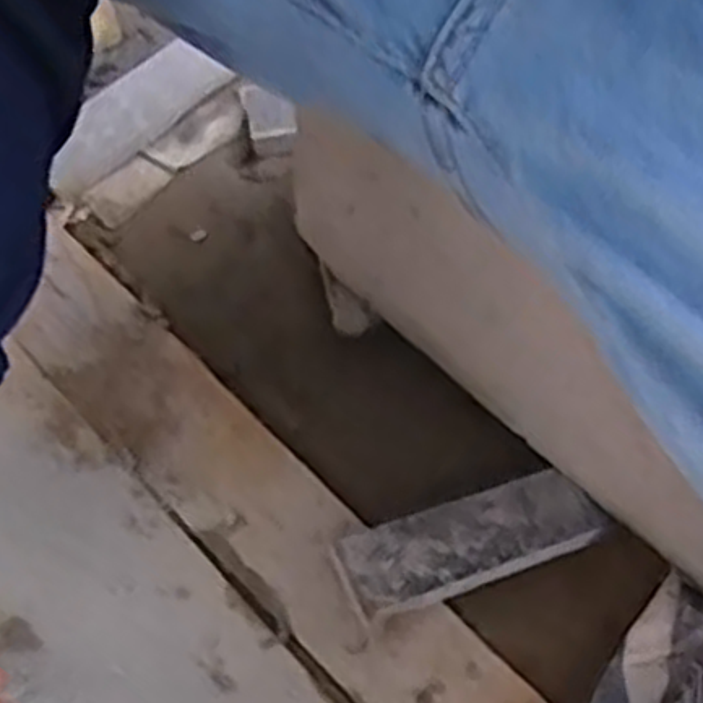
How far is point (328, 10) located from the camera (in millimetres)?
338

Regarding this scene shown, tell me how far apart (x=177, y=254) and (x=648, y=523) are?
0.384m

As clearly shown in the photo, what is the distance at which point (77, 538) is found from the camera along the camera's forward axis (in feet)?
2.165

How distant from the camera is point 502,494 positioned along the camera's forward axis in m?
0.644

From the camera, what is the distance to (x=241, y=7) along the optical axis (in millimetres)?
360

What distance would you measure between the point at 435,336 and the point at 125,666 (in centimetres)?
27.4

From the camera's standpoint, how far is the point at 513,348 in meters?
0.614

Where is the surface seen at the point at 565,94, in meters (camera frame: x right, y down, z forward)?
(0.055, -0.062, 0.275)

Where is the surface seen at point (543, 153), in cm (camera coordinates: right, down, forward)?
(5.0, -4.9, 28.1)

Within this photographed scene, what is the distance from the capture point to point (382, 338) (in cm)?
76.4

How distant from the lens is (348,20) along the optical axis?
0.334 m

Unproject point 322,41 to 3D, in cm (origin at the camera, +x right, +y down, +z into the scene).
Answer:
(-0.7, -9.1, 34.6)

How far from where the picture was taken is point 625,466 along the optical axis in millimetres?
596

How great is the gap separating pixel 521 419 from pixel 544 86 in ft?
1.289

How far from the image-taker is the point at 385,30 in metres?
0.324
